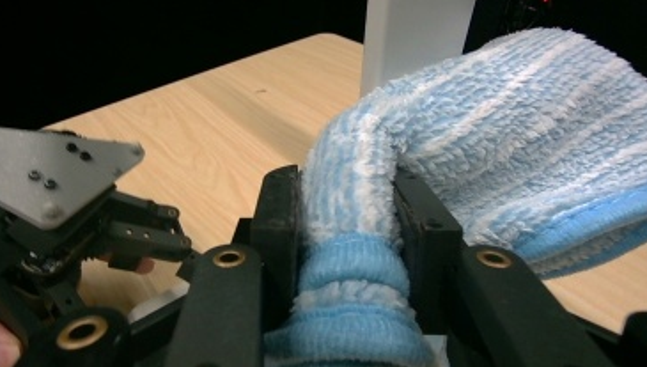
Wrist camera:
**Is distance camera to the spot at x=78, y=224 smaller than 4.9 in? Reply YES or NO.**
NO.

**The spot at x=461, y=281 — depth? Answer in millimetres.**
69 mm.

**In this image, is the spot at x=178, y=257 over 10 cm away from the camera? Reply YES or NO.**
YES.

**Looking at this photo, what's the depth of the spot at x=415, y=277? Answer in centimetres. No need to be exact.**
8 cm.

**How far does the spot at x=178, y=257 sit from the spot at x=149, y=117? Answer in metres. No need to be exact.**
0.28 m.

